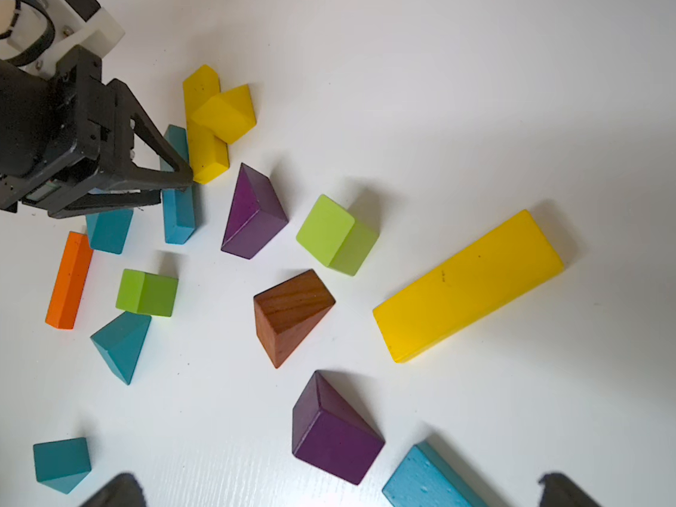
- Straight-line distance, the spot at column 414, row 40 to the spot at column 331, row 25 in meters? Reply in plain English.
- Best guess: 0.070 m.
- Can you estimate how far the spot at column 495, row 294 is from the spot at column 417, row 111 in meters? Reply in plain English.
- Somewhere around 0.115 m.
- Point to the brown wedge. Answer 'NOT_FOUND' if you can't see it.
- column 292, row 317
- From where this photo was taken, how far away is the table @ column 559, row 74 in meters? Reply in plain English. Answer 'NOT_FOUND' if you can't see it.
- 0.208 m, roughly.
